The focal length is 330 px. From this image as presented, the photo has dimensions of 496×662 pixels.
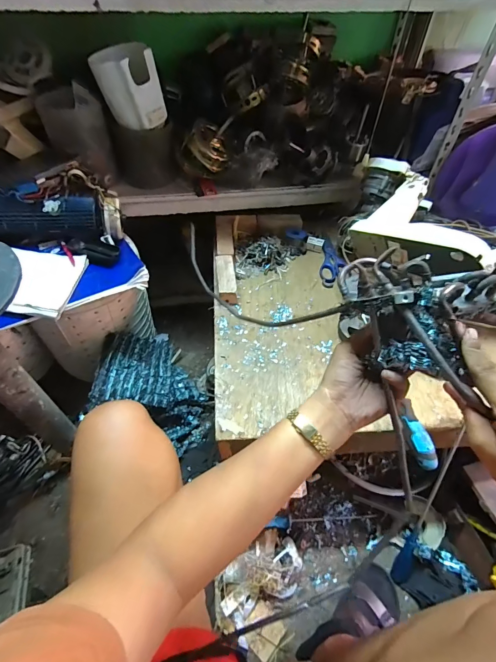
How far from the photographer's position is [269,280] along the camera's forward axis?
783 mm

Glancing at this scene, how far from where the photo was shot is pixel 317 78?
0.85m

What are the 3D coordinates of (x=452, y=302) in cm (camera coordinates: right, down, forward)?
(18.6, -2.6, 30.5)

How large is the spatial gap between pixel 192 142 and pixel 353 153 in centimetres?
42.2

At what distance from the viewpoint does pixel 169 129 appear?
783 mm

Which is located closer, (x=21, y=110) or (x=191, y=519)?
(x=191, y=519)

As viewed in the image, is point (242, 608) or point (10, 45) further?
point (10, 45)

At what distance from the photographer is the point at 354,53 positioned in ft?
3.16

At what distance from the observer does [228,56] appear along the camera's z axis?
0.87m

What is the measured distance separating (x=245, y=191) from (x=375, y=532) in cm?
87.3

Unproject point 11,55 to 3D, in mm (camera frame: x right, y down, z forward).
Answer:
(-612, -712, 867)

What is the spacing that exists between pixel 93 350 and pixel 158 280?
0.35 metres

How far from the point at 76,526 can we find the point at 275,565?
0.46 metres

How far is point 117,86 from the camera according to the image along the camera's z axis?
69.2 cm

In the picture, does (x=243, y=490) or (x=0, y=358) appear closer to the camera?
(x=243, y=490)

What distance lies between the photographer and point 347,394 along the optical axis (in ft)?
1.10

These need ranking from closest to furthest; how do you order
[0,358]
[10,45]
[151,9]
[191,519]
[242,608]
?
[191,519], [0,358], [151,9], [242,608], [10,45]

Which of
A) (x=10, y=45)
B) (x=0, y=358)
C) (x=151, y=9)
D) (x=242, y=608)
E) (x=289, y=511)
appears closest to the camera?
(x=0, y=358)

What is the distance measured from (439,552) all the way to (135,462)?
662mm

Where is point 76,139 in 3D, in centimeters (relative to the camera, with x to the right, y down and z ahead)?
(-39.7, -44.3, 77.6)

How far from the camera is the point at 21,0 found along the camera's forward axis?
0.54 metres

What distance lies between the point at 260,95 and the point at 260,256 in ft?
1.38

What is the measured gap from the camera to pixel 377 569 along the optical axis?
697 mm
